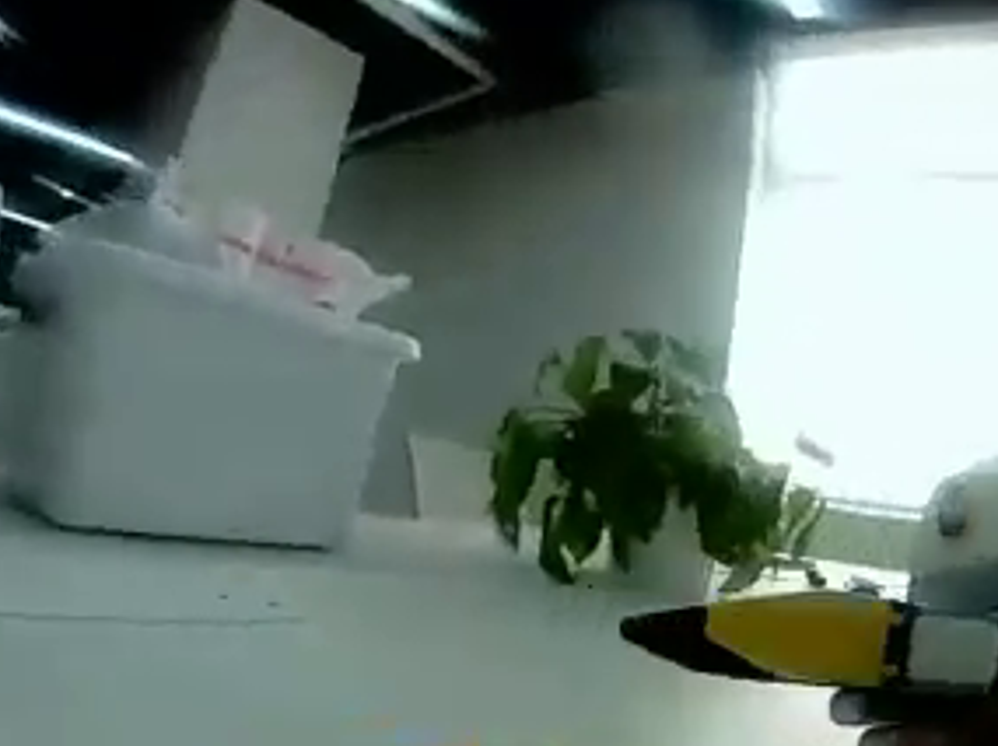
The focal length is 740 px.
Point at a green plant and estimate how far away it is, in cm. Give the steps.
Location: (628, 429)
Opposite edges: (495, 450), (758, 461)
Apparent size = √((758 − 495)² + (461 − 450)²) = 263 px
Physical size ≈ 32.0 cm
Depth = focal length × physical size / apparent size = 740 × 32.0 / 263 = 90.0 cm
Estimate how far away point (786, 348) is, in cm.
244.4
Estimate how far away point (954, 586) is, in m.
0.25
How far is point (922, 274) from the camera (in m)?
2.18
